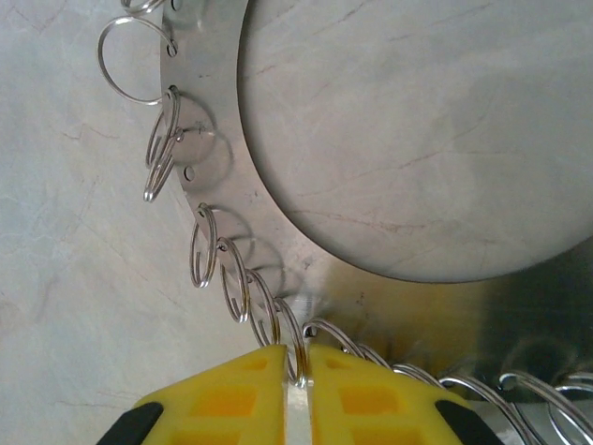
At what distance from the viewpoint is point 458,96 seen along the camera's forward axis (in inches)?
2.85

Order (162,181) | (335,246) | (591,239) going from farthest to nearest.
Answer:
(162,181)
(335,246)
(591,239)

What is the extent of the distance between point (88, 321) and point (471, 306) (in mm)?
152

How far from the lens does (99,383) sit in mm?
164

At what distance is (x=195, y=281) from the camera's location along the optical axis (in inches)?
4.65

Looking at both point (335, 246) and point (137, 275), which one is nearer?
point (335, 246)

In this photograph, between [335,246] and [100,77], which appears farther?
[100,77]

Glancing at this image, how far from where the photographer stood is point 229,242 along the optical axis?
0.342 ft

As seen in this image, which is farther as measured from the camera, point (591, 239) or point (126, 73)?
point (126, 73)

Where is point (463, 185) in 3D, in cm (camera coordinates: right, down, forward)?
(3.4, -0.7, 7.5)

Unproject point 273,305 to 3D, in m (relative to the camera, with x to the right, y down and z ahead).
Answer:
(-0.006, 0.023, 0.099)

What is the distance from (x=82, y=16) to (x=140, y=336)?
11.4 cm

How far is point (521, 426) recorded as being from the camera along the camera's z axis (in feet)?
0.251

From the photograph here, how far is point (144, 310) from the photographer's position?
0.445 feet

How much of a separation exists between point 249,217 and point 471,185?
56 millimetres

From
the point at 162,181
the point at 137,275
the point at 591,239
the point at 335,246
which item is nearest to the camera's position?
the point at 591,239

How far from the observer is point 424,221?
0.081m

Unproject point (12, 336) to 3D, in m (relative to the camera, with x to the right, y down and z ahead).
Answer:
(-0.157, 0.063, 0.199)

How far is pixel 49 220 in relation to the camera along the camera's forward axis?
0.508ft

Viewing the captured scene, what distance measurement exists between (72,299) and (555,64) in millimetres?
183

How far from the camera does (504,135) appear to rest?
0.070 m

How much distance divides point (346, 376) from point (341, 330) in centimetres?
2.3

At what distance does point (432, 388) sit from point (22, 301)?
201 millimetres
